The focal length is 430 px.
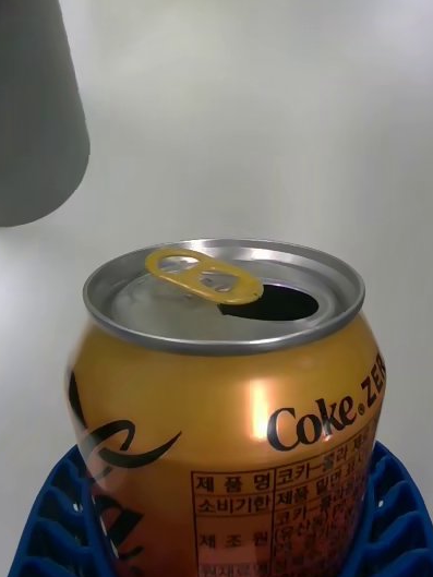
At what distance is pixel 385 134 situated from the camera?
17.92 inches

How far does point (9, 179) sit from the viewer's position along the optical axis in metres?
0.318

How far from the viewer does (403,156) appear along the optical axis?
45.1 centimetres

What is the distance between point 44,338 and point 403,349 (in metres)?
0.332

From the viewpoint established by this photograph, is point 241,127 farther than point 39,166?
Yes

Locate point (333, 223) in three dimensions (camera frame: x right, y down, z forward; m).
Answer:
(0.117, -0.066, 0.427)

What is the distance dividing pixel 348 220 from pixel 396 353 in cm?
13.9

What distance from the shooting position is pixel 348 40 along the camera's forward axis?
478mm

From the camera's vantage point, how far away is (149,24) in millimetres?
462

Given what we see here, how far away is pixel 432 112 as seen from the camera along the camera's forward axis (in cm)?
46.6

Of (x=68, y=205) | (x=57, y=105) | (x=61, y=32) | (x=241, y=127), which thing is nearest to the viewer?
(x=61, y=32)

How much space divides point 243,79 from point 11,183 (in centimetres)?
26.6

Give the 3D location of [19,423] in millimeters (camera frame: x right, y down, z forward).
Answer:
(-167, 114, 364)

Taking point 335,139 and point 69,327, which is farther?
point 335,139

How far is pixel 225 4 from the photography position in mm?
475

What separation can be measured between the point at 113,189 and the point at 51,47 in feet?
0.540

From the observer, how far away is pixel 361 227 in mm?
429
